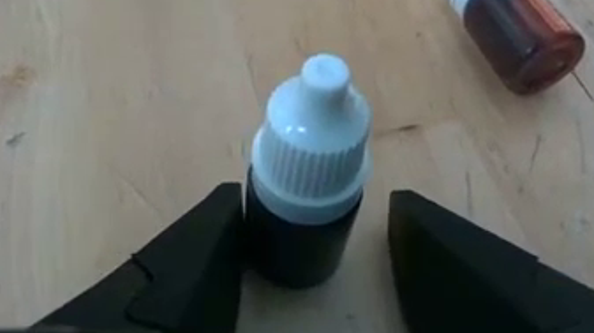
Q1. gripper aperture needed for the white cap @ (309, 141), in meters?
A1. approximately 0.016 m

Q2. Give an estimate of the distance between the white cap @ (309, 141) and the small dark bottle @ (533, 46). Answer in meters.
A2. approximately 0.070 m

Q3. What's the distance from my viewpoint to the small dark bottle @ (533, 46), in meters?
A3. approximately 0.122 m

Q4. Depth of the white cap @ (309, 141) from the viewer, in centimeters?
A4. approximately 7.9 cm

